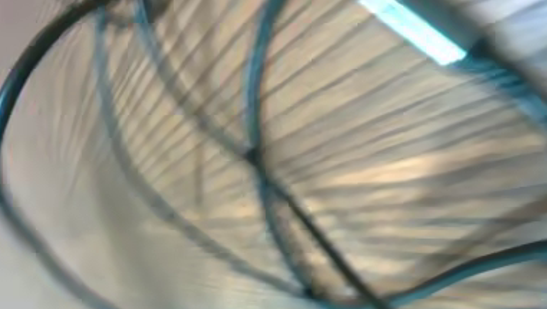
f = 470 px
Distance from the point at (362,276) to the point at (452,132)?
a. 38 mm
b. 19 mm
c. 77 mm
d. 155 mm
c. 77 mm
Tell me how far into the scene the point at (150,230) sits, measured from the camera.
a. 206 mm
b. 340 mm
b. 340 mm
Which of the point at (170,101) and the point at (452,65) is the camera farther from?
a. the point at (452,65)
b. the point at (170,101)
b. the point at (170,101)
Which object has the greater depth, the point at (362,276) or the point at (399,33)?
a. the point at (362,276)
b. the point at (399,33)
a. the point at (362,276)
